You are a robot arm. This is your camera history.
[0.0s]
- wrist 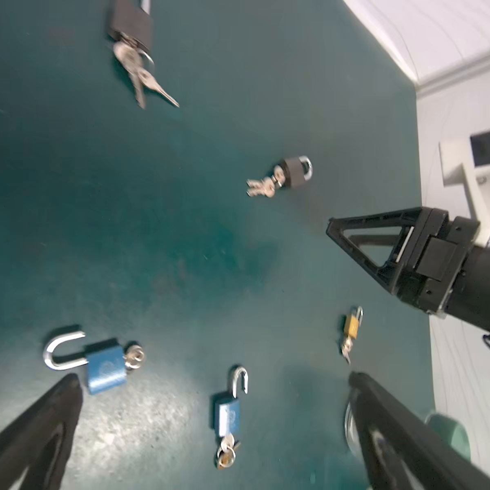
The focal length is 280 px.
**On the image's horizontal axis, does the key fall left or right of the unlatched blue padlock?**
left

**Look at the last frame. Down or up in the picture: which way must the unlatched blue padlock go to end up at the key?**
up

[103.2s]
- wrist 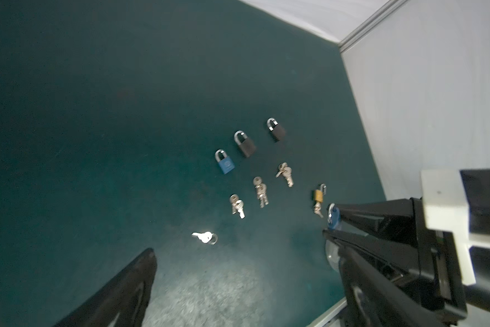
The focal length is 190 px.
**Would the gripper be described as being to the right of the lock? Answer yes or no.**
no

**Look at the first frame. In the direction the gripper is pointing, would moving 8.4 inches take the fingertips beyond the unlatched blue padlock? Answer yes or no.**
yes

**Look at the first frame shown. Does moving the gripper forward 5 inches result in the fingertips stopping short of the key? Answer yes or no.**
yes

